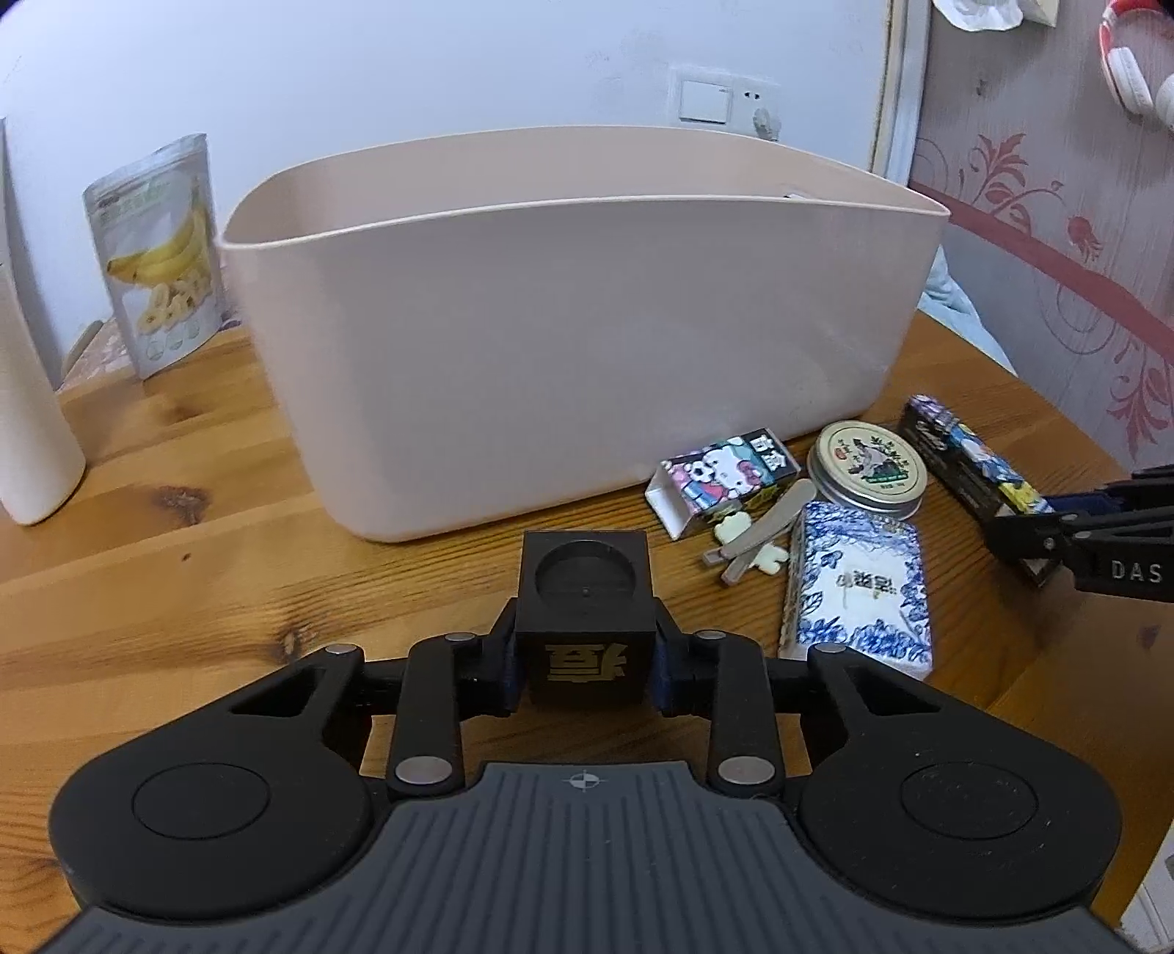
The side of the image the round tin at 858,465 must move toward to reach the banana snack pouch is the left.
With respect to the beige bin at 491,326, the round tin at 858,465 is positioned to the right in the frame.
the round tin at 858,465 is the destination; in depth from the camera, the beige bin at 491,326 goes farther
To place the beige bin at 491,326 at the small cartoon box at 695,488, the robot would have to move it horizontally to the right in the image.
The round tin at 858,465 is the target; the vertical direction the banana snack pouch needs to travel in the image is down.
